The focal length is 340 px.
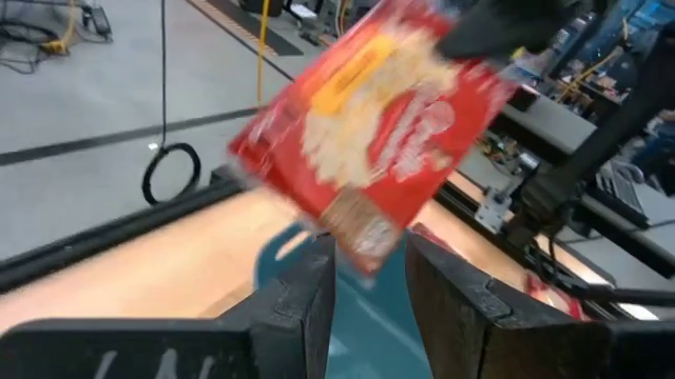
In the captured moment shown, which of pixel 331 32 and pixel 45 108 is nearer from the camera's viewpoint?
pixel 45 108

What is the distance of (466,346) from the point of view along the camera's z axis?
0.215 feet

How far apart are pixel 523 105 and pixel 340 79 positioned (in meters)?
0.923

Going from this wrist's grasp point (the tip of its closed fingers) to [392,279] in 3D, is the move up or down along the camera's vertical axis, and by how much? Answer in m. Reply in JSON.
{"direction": "down", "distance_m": 0.084}

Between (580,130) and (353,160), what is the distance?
45.31 inches

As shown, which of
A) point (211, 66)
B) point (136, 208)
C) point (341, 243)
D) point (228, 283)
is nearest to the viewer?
point (341, 243)

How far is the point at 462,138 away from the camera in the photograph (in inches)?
7.70

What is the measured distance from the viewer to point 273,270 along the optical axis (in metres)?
0.313

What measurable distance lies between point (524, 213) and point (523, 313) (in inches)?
25.42

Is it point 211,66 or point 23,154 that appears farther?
point 211,66

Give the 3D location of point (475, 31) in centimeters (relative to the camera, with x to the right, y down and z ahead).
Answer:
(8.1, -9.8, 20.5)

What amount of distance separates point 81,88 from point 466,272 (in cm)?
231.2

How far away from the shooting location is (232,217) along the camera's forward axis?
443mm

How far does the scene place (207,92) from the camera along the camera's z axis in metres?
2.286

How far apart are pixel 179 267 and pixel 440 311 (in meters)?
0.349

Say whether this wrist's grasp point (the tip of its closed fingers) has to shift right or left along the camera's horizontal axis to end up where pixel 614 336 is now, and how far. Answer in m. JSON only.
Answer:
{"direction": "right", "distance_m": 0.018}

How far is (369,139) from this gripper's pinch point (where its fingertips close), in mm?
87

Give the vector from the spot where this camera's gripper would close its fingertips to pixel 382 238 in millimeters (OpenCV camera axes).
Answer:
(11, 4, 62)

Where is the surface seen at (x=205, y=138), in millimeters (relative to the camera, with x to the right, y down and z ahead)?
(-755, -305, 1905)

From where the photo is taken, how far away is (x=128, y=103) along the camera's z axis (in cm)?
187.7

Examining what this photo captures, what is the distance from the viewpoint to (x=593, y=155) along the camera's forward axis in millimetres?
534

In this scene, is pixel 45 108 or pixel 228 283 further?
pixel 45 108

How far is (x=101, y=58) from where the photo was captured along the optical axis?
2106 millimetres

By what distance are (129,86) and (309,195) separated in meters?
2.292

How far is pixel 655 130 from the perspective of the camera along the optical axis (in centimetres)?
283.8

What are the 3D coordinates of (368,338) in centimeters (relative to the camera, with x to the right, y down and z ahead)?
(3.2, 16.7, 39.0)

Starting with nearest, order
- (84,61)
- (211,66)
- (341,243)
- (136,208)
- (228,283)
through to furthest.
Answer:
1. (341,243)
2. (228,283)
3. (136,208)
4. (84,61)
5. (211,66)
